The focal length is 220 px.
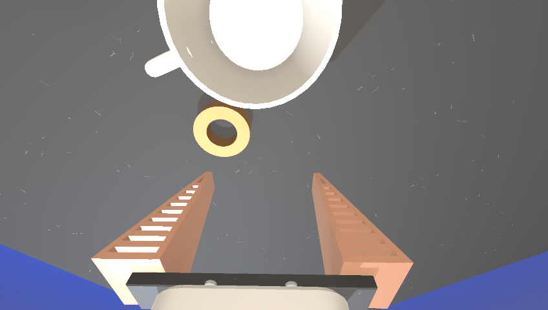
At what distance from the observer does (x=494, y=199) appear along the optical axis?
325 mm

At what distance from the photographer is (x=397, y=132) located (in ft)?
0.84

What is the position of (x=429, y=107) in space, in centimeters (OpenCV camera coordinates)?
(17.4, -5.3, 24.2)

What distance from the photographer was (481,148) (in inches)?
10.82

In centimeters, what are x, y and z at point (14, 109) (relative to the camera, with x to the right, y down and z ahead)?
(-26.8, -4.7, 22.4)

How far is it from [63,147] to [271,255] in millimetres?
325

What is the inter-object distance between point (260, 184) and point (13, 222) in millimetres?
356

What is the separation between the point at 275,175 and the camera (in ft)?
0.93

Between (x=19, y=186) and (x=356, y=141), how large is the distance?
427mm

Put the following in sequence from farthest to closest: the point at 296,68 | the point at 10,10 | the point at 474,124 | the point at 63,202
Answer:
the point at 63,202 → the point at 474,124 → the point at 10,10 → the point at 296,68

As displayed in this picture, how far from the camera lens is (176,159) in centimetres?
26.4

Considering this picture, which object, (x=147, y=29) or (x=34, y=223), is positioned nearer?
(x=147, y=29)

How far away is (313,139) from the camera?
25.7cm

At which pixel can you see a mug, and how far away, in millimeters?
(248, 46), 199 millimeters

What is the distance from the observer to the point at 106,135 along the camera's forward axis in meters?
0.24

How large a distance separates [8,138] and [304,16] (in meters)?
0.34

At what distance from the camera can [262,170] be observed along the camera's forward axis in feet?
0.91

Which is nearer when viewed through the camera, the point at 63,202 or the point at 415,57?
the point at 415,57
